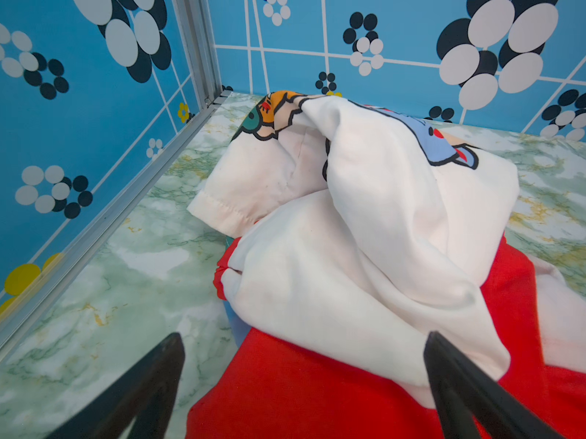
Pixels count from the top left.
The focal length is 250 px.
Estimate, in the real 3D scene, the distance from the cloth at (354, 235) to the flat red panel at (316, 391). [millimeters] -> I get 81 millimeters.
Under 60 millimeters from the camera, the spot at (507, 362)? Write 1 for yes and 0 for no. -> 0
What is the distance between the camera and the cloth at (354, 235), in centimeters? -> About 13.6 centimeters.
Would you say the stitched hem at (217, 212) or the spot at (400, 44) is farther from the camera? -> Looks like the spot at (400, 44).
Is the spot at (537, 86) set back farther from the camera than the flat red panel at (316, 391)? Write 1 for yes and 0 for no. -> 1
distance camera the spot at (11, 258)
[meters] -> Maybe 0.240 meters.
